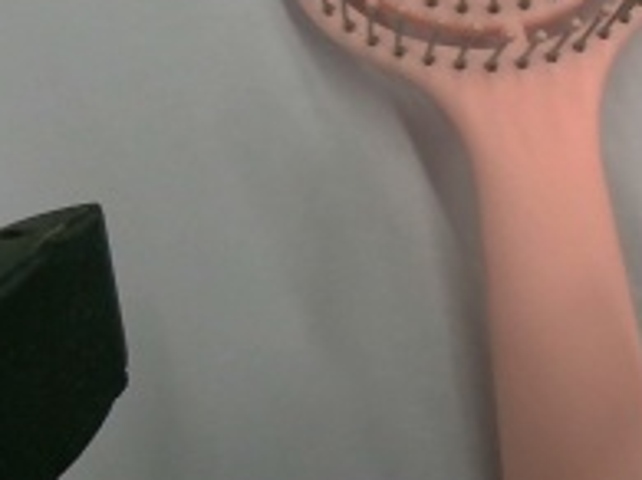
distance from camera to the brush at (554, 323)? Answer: Relative to the camera, the brush at (554, 323) sits at a depth of 4.5 in.
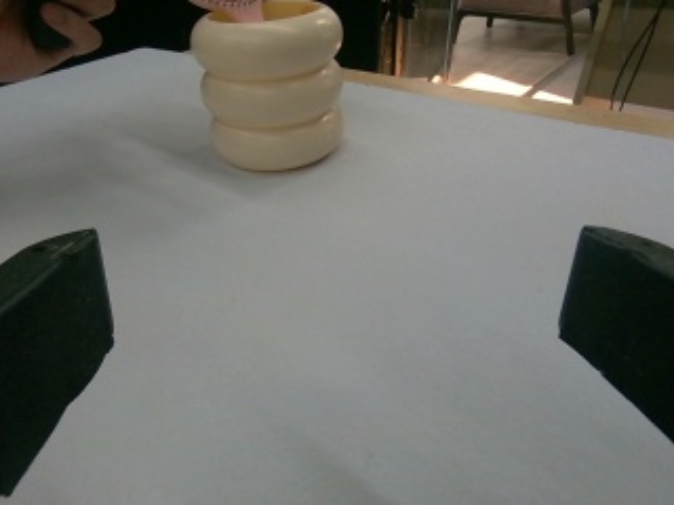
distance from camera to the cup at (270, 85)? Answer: Relative to the camera, the cup at (270, 85) sits at a depth of 11.5 in.
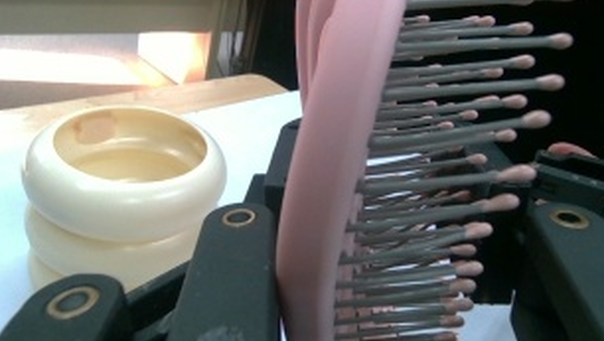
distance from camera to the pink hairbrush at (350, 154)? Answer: Relative to the camera, the pink hairbrush at (350, 154) sits at a depth of 2.3 in.
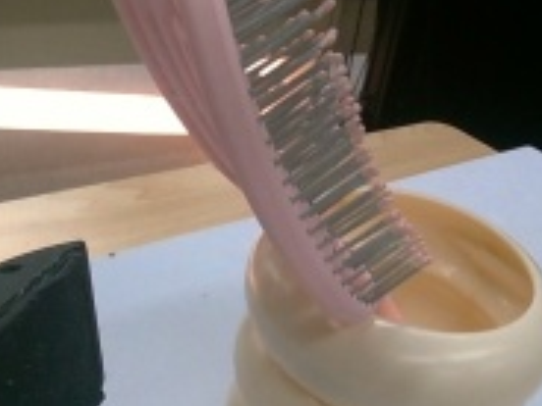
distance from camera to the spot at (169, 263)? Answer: Relative to the camera, the spot at (169, 263) sits at a depth of 13.5 in.
